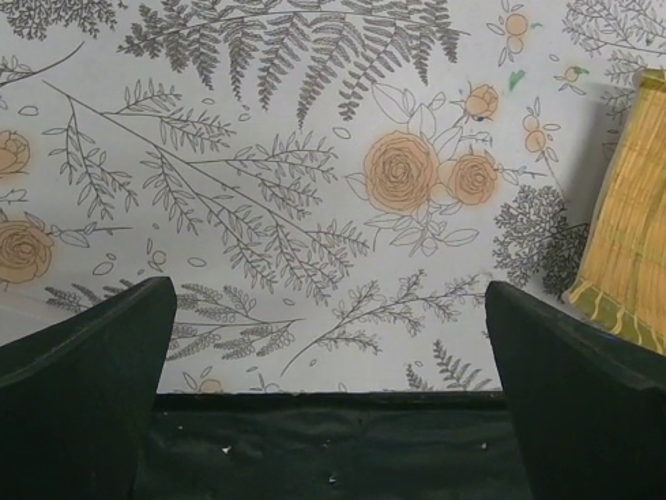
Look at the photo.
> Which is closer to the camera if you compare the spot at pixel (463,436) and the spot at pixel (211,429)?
Should be the spot at pixel (211,429).
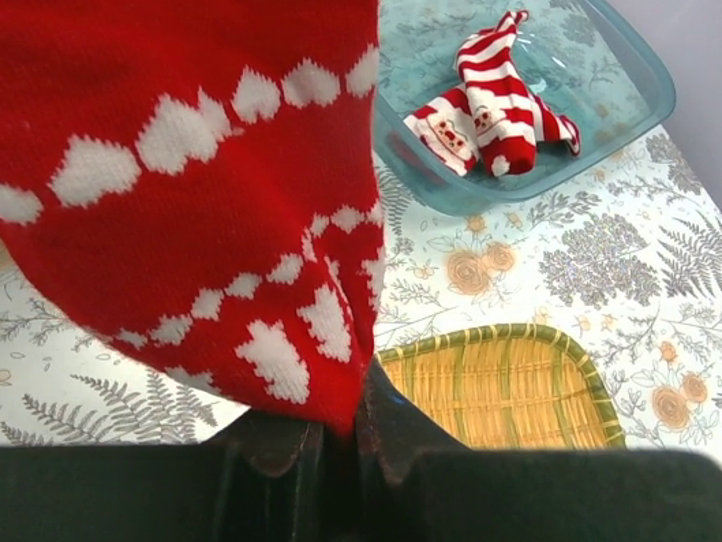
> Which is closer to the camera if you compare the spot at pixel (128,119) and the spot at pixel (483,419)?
Should be the spot at pixel (128,119).
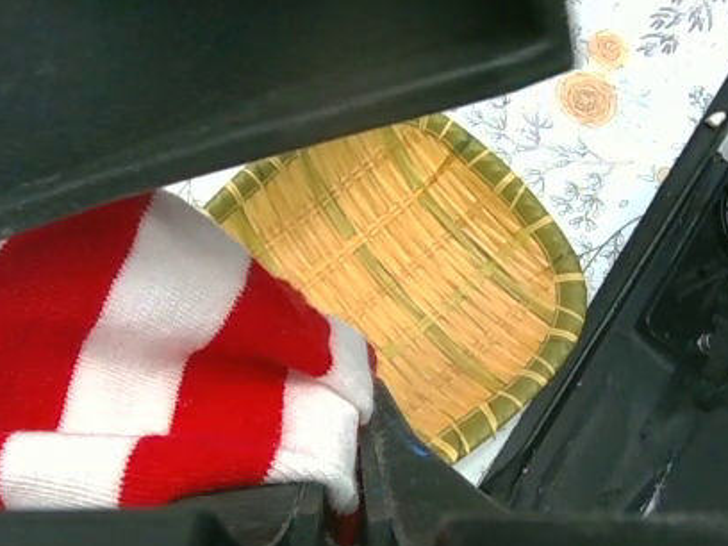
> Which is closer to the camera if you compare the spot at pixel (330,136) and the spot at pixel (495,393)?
Should be the spot at pixel (330,136).
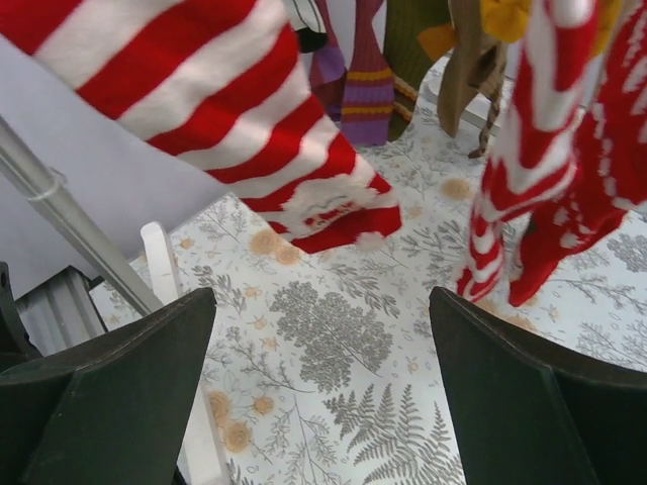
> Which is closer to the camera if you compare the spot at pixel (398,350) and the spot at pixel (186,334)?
Should be the spot at pixel (186,334).
